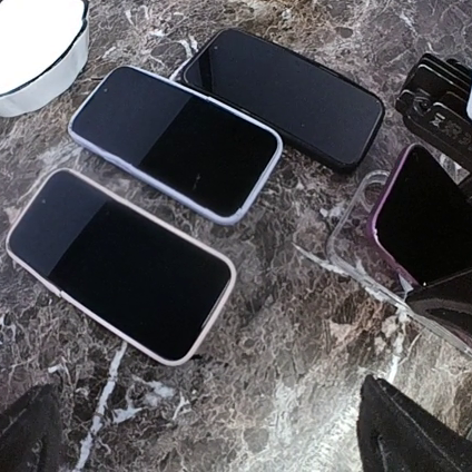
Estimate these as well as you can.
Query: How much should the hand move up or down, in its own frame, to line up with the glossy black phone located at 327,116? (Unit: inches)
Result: It's 1.6 in up in the gripper's frame.
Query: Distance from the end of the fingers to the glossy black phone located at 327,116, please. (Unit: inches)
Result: My estimate: 8.9 in.
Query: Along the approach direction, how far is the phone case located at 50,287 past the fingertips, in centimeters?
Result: About 12.5 cm.
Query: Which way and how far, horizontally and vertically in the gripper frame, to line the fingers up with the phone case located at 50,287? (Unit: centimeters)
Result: You'd move 10.0 cm left and 5.4 cm down.
